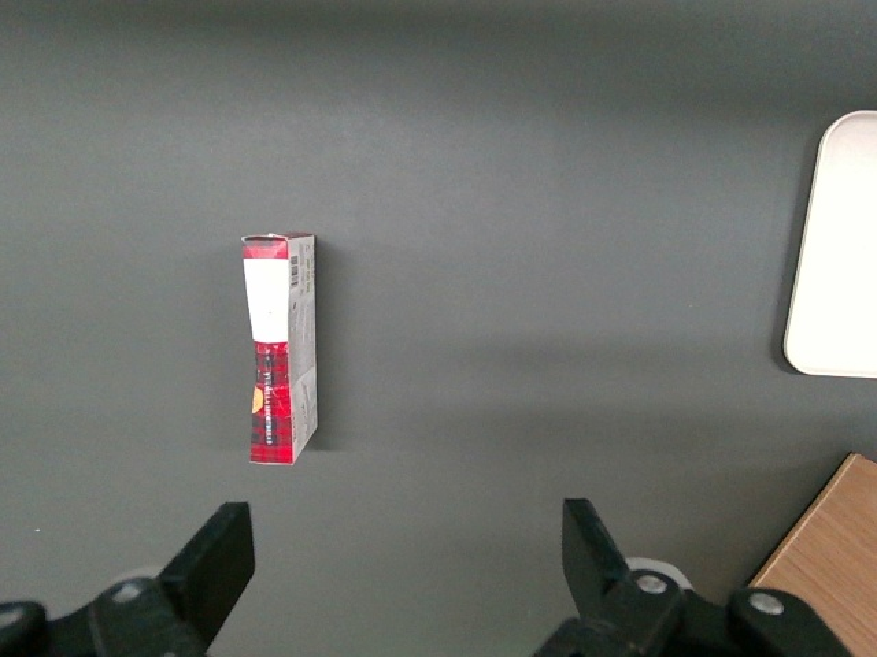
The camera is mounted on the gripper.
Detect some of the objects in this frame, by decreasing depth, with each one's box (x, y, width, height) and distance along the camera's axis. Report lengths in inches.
- brown wooden board: [751, 454, 126, 203]; 21.5 in
- white plastic tray: [785, 111, 92, 267]; 21.4 in
- red and white box: [243, 233, 75, 232]; 17.1 in

